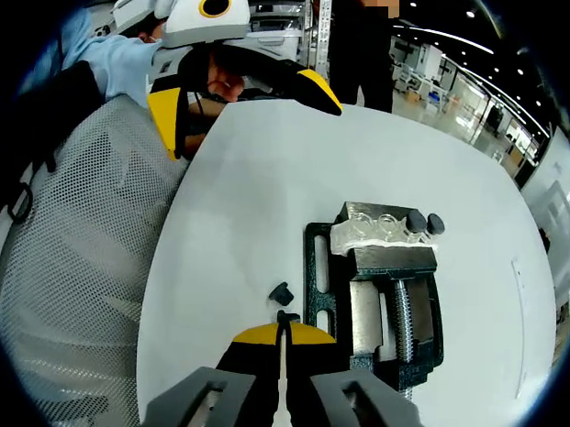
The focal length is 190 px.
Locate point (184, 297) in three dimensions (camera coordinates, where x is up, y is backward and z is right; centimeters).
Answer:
(-7.3, -14.3, -9.0)

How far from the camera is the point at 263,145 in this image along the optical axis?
0.924ft

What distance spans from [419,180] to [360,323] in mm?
253

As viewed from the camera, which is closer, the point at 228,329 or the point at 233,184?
the point at 228,329

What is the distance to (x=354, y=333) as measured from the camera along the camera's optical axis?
0.355 feet

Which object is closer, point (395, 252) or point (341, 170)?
point (395, 252)

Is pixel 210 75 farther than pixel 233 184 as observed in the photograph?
No

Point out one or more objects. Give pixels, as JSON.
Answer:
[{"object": "small dark-grey rubber stopper", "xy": [286, 316]}]

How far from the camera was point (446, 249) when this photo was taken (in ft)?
0.581

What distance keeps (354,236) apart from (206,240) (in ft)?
0.449

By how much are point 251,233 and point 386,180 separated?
0.198 metres

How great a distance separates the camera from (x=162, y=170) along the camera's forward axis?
221 millimetres

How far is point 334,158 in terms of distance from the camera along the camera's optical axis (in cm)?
26.6

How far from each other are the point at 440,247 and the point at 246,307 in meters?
0.228

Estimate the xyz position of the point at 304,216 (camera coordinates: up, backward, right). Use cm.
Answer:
(-0.3, -20.0, 2.0)

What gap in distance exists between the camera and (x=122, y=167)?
17.0 cm

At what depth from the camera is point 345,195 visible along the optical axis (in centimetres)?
22.1

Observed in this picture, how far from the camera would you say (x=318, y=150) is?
0.276m
